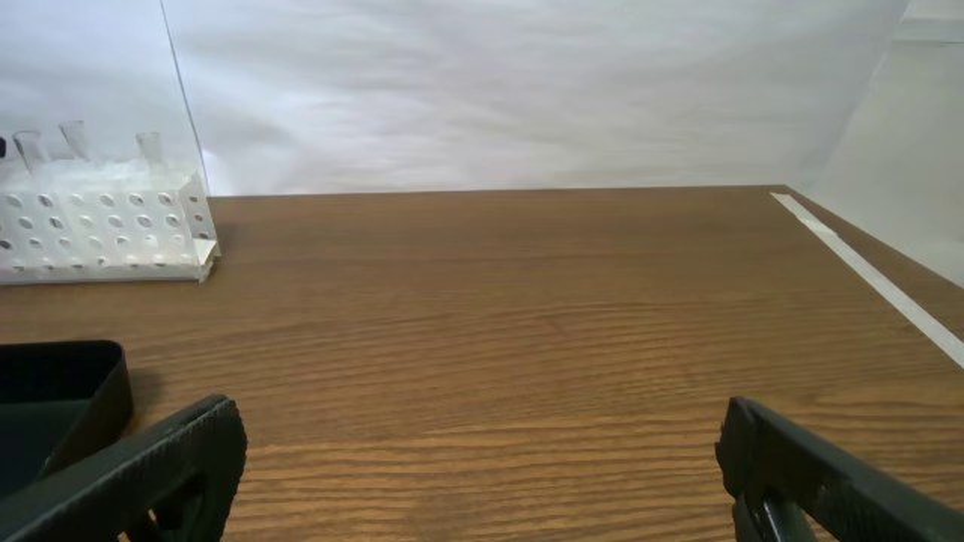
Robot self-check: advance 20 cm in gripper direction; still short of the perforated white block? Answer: yes
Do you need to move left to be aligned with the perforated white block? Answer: yes
